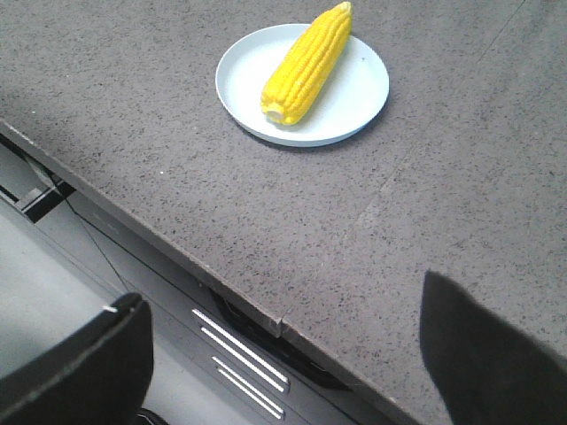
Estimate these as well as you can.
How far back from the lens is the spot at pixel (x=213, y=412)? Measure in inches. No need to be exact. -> About 39 in.
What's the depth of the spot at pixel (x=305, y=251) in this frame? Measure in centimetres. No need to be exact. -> About 37 cm.
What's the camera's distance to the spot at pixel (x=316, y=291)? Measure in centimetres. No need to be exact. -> About 35 cm.
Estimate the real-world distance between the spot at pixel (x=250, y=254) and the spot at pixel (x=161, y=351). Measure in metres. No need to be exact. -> About 0.81 m.
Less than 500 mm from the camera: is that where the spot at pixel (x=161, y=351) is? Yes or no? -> No.
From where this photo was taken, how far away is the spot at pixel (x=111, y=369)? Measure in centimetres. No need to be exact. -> About 9 cm.
